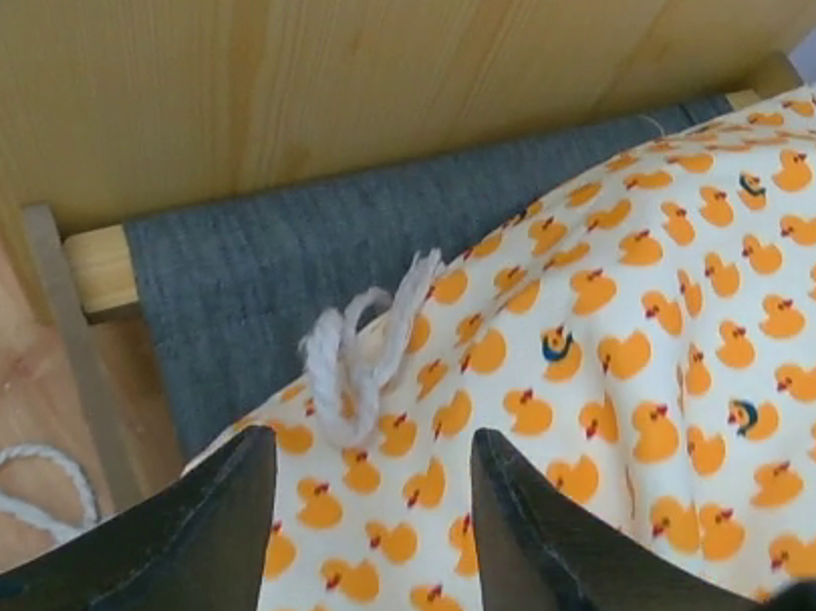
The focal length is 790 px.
After mirroring the image top-to-bottom, is the duck fabric at pixel (726, 331) on the left or right side? right
With x increasing rightward, is the step dx from the headboard at pixel (202, 33) to the image centre positive? yes
